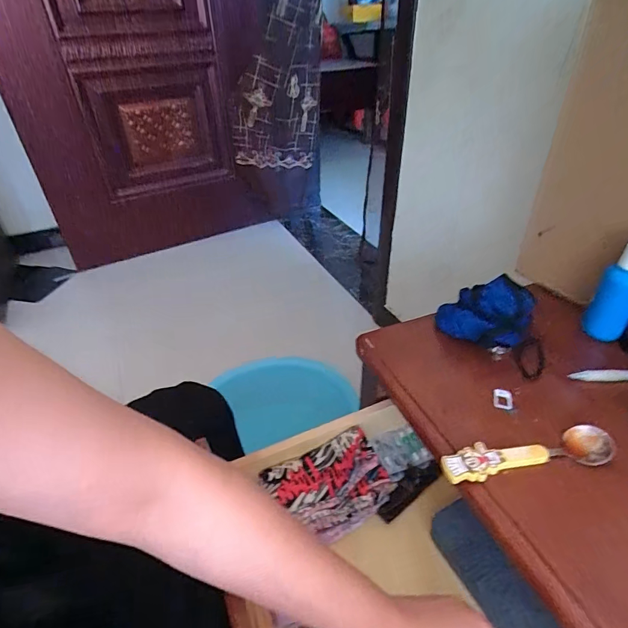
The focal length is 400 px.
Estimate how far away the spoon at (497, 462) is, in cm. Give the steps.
Edges: (441, 467), (615, 443)
True size across the view ≈ 16.1 cm
Size in pixels = √((615 - 441)² + (467 - 443)²) = 176 px
Depth = focal length × true size / size in pixels = 400 × 16.1 / 176 = 36.6 cm
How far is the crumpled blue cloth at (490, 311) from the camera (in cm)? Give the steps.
Edges: (436, 311), (532, 311)
True size across the view ≈ 12.1 cm
Size in pixels = 532 - 436 = 96 px
Depth = focal length × true size / size in pixels = 400 × 12.1 / 96 = 50.4 cm
